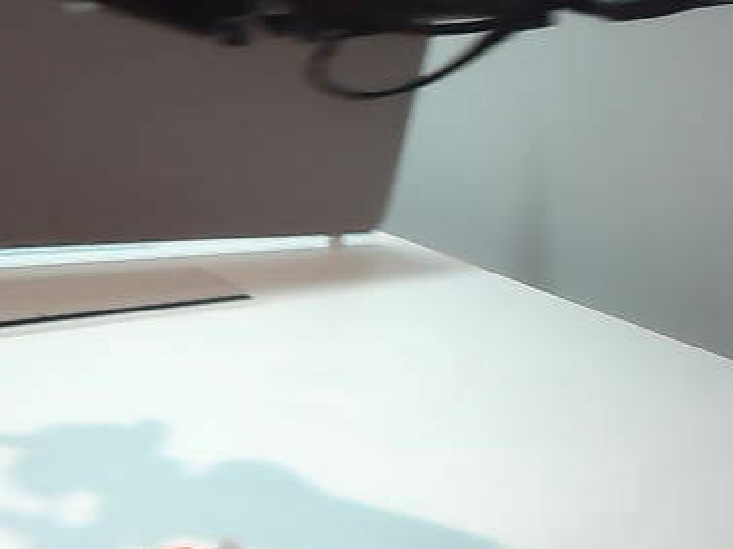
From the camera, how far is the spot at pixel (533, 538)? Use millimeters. 579 millimeters
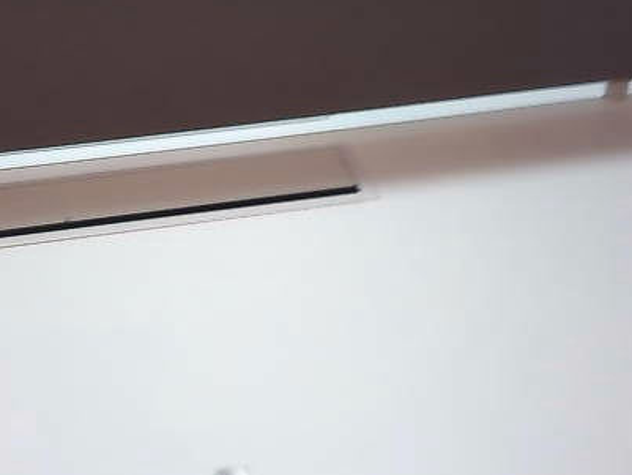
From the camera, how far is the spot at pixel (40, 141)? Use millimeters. 673 millimeters
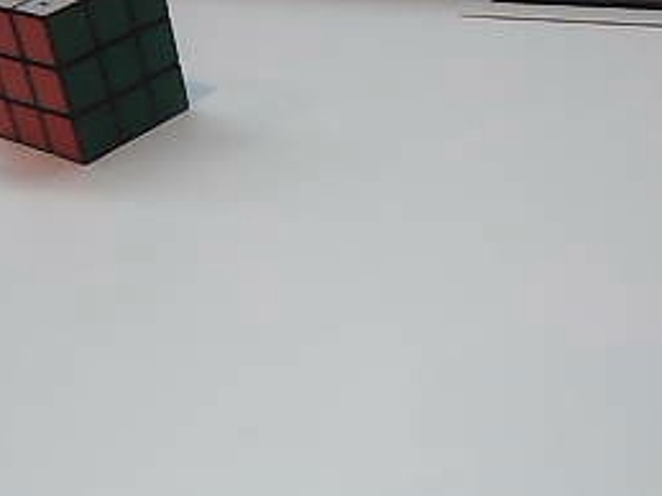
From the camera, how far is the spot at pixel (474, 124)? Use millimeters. 451 millimeters
